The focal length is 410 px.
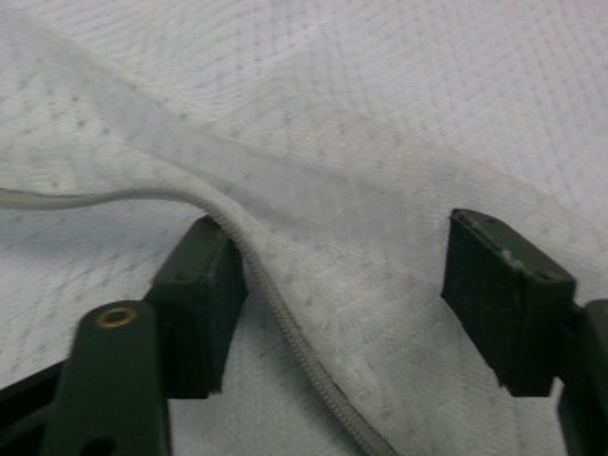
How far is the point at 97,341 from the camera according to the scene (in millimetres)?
64

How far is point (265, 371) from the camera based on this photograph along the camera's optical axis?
0.324ft

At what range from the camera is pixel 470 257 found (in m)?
0.09

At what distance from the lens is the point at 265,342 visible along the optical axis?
3.97 inches

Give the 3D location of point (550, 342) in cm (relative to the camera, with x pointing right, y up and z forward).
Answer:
(4.5, -2.1, 7.3)

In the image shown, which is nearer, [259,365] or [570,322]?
[570,322]

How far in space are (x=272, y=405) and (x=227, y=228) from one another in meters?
0.04

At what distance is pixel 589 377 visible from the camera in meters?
0.06

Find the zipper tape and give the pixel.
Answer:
(291, 325)

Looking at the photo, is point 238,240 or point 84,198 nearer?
point 238,240

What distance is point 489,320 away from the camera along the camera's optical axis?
0.08 meters

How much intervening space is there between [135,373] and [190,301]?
0.02m

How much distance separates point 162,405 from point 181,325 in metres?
0.02

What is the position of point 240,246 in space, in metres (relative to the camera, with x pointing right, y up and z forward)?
(-0.014, -0.004, 0.094)

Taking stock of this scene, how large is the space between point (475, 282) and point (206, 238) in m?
0.06

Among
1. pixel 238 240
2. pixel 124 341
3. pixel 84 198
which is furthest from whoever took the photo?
pixel 84 198

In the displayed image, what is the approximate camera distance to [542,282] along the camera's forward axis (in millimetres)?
69

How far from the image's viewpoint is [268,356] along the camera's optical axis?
0.327ft
